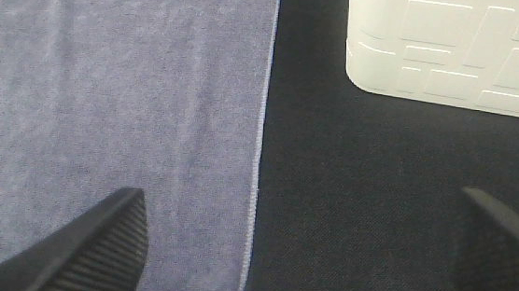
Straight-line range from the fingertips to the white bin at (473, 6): 29 cm.
